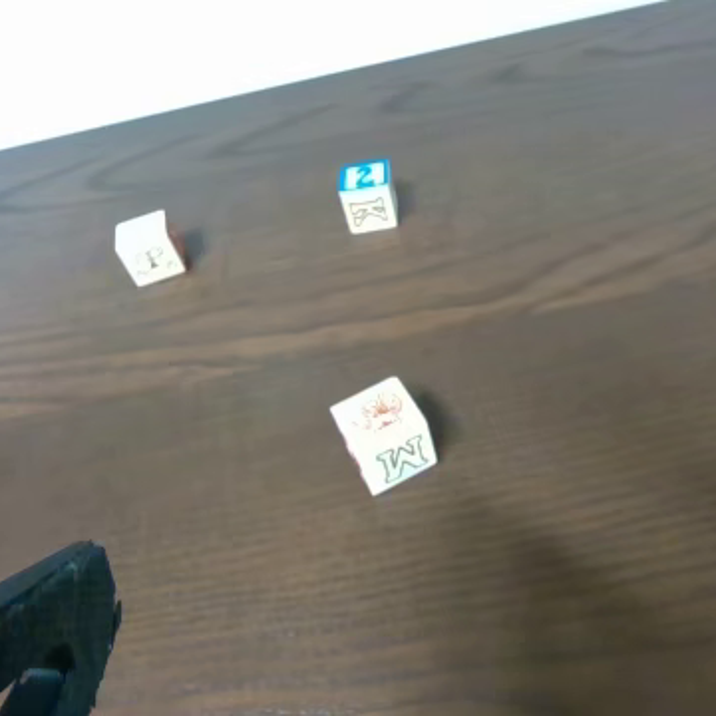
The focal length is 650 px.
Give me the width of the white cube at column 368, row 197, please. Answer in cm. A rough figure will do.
3 cm.

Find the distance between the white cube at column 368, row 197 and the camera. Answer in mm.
372 mm.

